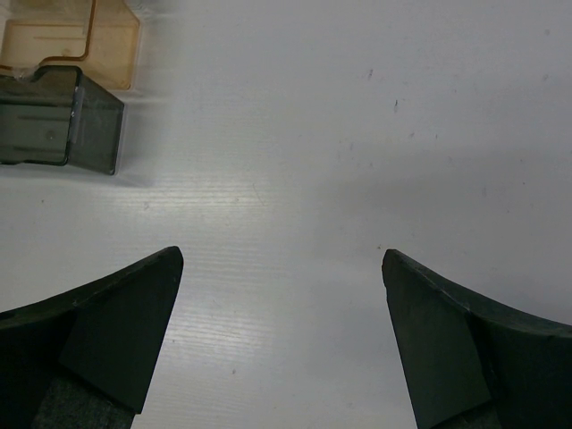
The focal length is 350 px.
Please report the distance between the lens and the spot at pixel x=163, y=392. Approximately 30.3 cm.
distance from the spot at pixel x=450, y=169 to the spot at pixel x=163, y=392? Just about 31.0 cm.
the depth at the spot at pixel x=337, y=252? Its depth is about 29.5 cm.
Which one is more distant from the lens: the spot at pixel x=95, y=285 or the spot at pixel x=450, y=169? The spot at pixel x=450, y=169 is more distant.
